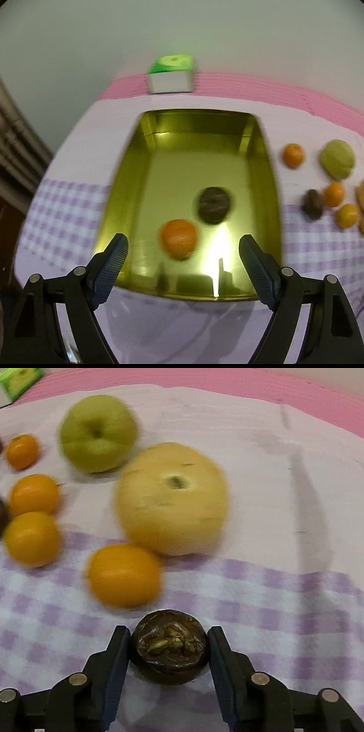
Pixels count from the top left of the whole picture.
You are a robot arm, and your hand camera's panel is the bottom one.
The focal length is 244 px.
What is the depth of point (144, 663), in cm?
10.3
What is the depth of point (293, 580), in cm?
13.9
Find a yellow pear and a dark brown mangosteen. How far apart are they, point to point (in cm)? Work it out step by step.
Yellow pear: at (172, 499), depth ≈ 11.3 cm
Dark brown mangosteen: at (168, 646), depth ≈ 10.4 cm
Gap in the image plane ≈ 6.7 cm
Depth gap = 11.3 − 10.4 = 0.9 cm
Straight-line distance = √(gap in the image plane² + depth gap²) = √(6.7² + 0.9²) = 6.8 cm
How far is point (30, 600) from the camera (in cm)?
14.1
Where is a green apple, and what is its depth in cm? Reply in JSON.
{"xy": [98, 432], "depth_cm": 15.1}
